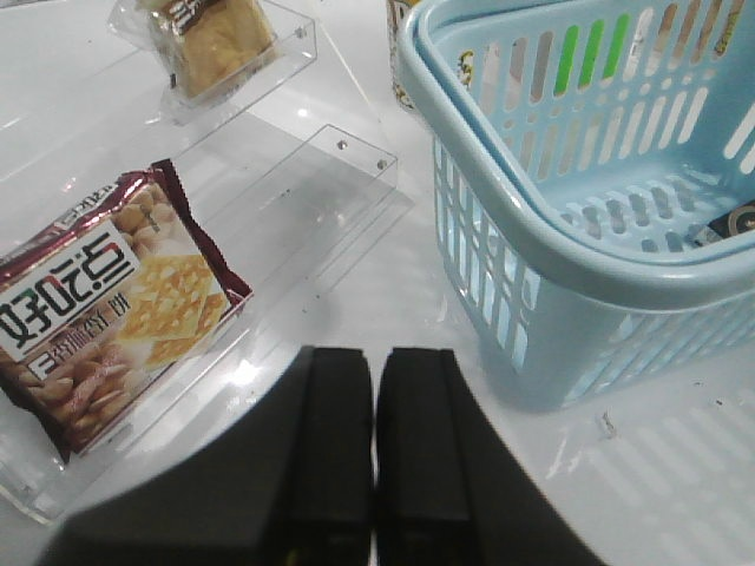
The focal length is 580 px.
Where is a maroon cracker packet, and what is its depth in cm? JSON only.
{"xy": [116, 289], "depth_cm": 32.9}
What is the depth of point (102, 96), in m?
0.60
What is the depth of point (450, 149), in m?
0.28
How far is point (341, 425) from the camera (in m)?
0.09
